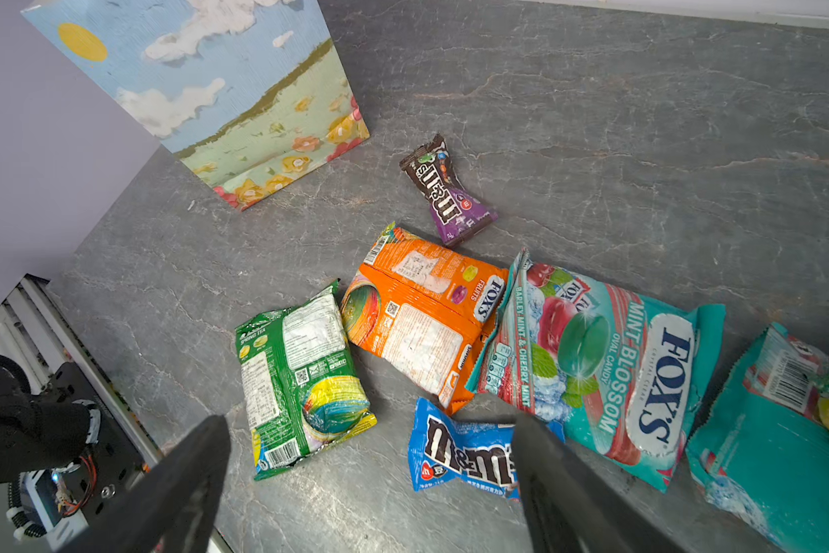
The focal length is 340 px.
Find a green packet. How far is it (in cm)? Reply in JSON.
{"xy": [306, 400], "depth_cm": 30.7}
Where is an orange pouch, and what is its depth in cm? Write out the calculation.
Position in the image: (422, 298)
Edge pixels: (348, 288), (483, 344)
Apparent size = sqrt((483 - 348)^2 + (344 - 288)^2) = 146 px
True size ≈ 13.9 cm
Distance from the camera = focal length * true size / apparent size = 340 * 13.9 / 146 = 32.4 cm
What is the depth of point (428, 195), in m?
0.370
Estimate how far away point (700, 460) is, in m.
0.231
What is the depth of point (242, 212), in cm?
47.3
